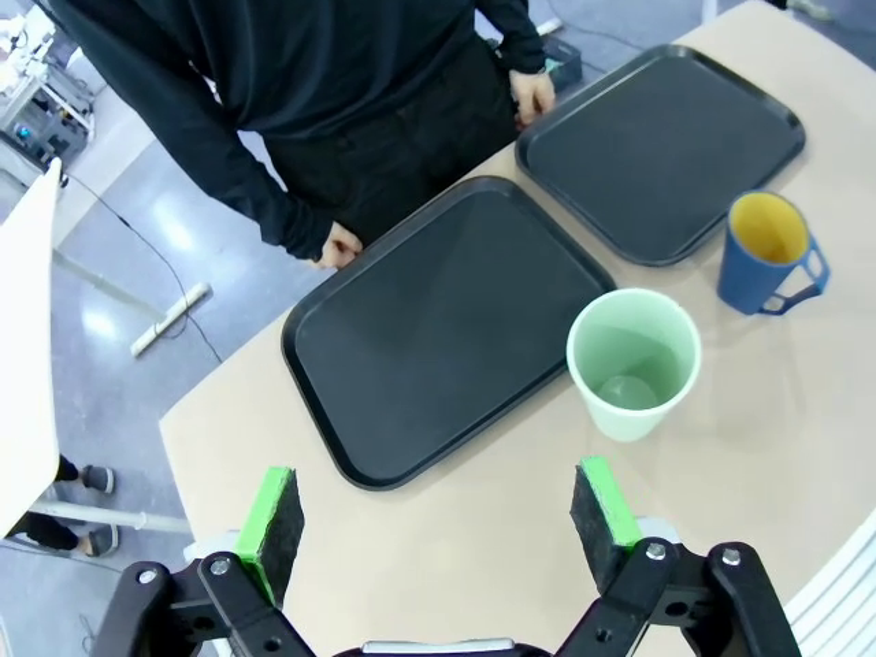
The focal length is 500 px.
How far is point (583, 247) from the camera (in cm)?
51.7
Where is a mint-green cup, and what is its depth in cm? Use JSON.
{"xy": [634, 349], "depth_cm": 39.0}
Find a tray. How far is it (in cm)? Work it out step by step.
Location: (427, 338)
Endpoints: (315, 419), (566, 235)
Apparent size = √((566 − 315)² + (419 − 235)²) = 311 px
True size ≈ 33.8 cm
Distance from the camera = focal length × true size / apparent size = 500 × 33.8 / 311 = 54.3 cm
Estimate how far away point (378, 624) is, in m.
0.431
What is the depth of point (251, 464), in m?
0.545
